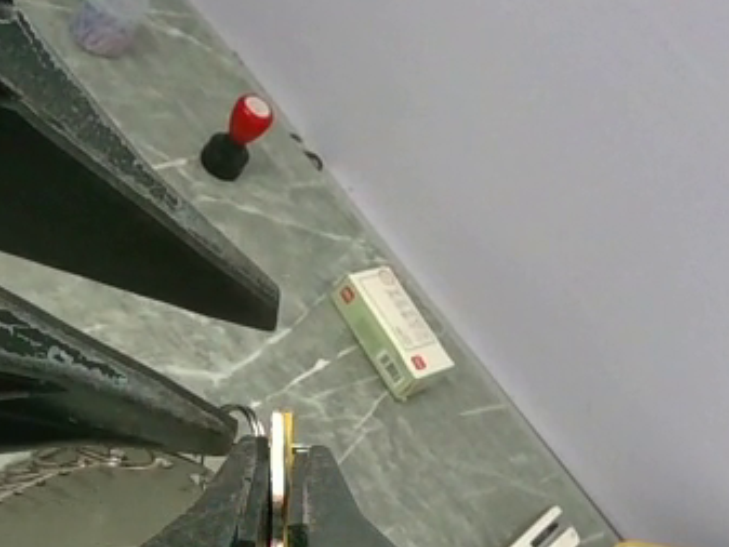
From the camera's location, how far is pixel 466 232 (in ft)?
2.67

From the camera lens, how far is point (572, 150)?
73.3cm

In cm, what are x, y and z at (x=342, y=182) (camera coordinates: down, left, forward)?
(-9.1, 2.3, 88.2)

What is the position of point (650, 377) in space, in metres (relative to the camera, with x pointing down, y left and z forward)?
(0.091, -0.249, 0.748)

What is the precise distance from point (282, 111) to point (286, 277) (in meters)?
0.24

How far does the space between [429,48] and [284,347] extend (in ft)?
0.99

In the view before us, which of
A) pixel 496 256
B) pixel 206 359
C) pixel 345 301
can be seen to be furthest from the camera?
pixel 496 256

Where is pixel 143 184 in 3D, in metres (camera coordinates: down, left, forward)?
(-0.016, 0.040, 0.155)

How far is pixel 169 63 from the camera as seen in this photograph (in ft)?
2.71

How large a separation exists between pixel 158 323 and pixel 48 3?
0.34 meters

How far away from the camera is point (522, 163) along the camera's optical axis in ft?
2.50

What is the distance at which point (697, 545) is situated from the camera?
765 mm

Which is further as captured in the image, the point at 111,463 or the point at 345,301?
the point at 345,301

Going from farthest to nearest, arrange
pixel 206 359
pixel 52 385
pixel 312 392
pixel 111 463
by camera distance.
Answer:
1. pixel 312 392
2. pixel 206 359
3. pixel 111 463
4. pixel 52 385

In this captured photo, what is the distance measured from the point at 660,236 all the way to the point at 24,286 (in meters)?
0.50

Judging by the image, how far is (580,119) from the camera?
0.72 metres

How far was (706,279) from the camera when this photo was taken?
0.70 m

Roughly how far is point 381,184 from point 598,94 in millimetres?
233

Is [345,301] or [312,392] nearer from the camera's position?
[312,392]

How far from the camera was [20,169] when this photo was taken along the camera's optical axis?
0.500 feet

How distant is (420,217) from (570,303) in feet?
0.55

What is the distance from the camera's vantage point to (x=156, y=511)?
174mm

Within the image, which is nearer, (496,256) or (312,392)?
(312,392)
